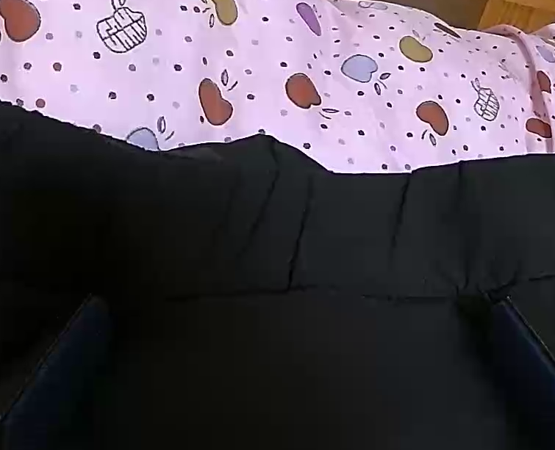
**Question:** I'm trying to tell which is farther from the camera, the spot at [199, 269] or the spot at [514, 86]. Answer in a sentence.
**Answer:** It would be the spot at [514, 86].

**Question:** I'm trying to tell which is farther from the camera, the spot at [478, 38] or the spot at [506, 12]. Answer in a sentence.
**Answer:** It would be the spot at [506, 12].

**Question:** I'm trying to tell which is farther from the camera, the spot at [468, 132] or the spot at [17, 12]. Answer in a sentence.
**Answer:** It would be the spot at [468, 132].

